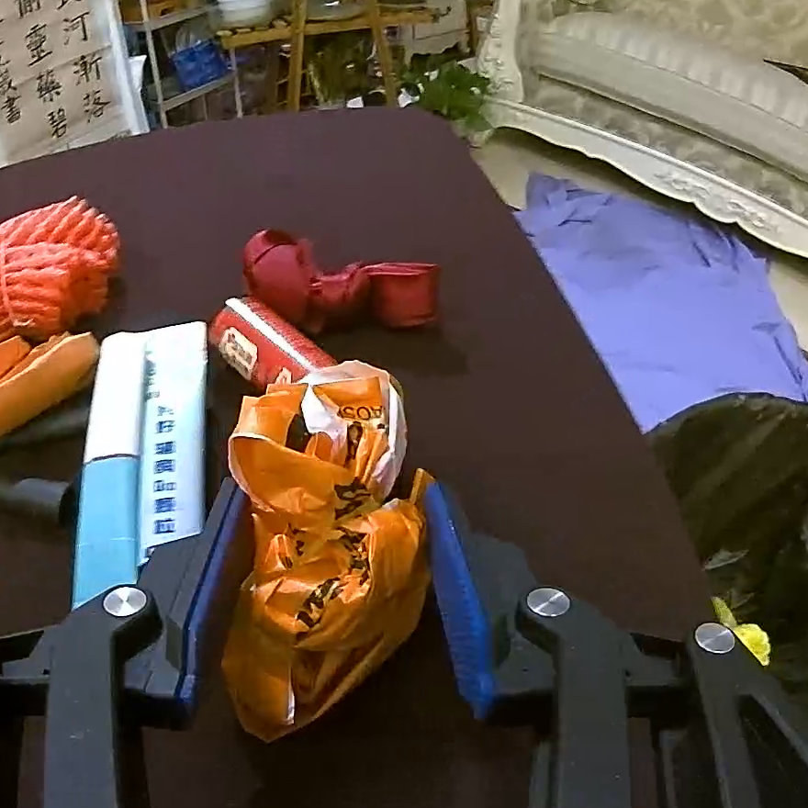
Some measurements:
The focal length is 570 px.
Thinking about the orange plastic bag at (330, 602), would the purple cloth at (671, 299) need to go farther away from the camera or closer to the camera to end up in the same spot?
closer
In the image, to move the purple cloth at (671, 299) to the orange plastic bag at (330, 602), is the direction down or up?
down
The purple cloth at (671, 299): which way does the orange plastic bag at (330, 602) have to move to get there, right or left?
right
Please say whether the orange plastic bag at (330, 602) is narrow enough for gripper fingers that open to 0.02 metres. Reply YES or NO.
NO
